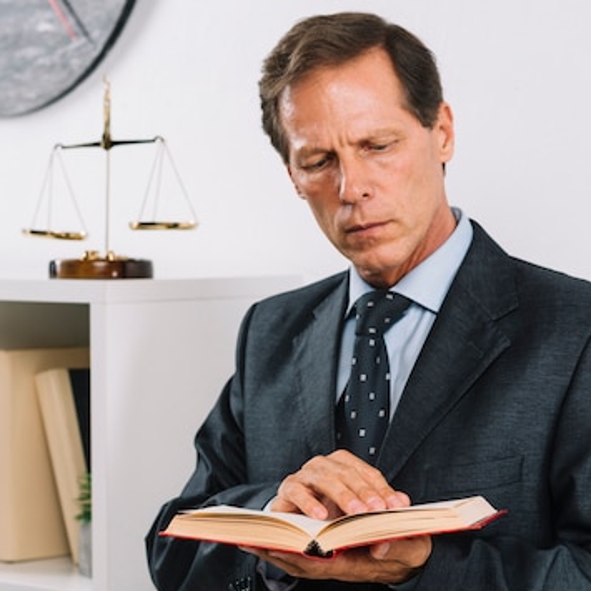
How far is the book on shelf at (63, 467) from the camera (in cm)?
235.7
